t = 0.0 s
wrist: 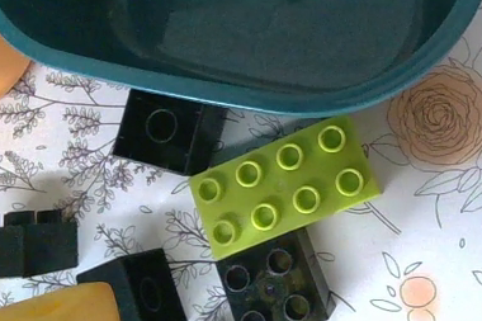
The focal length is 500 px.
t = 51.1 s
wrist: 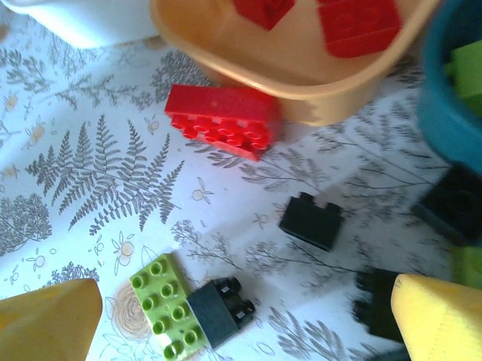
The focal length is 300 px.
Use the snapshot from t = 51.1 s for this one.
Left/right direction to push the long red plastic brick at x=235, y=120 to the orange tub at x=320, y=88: right.
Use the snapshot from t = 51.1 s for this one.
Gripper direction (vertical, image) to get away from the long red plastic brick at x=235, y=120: down.
